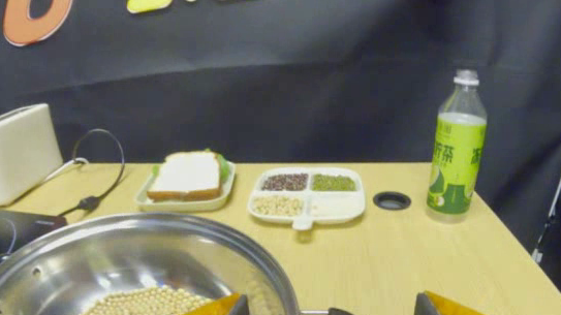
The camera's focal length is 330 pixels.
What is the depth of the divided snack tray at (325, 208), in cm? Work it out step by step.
Real span ≈ 16.3 cm
Opposite edges: (249, 198), (365, 198)
Apparent span = 365 - 249 = 116 px
Depth = focal length * real span / apparent span = 330 * 16.3 / 116 = 46.4 cm
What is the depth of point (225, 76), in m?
0.64
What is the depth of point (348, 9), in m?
0.61
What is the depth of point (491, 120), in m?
0.71
